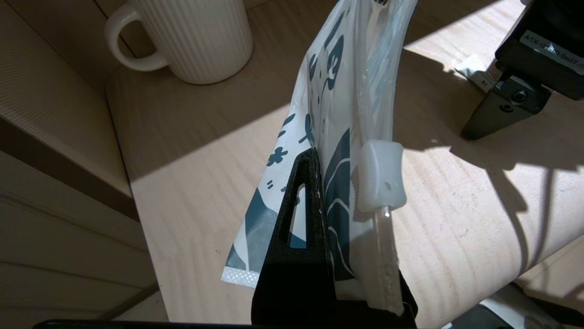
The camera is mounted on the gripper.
the point at (x=149, y=165) range from camera: 10.4 inches
the point at (x=416, y=120) depth: 10.0 inches
farthest of the point at (x=116, y=115) and the point at (x=490, y=205): the point at (x=116, y=115)
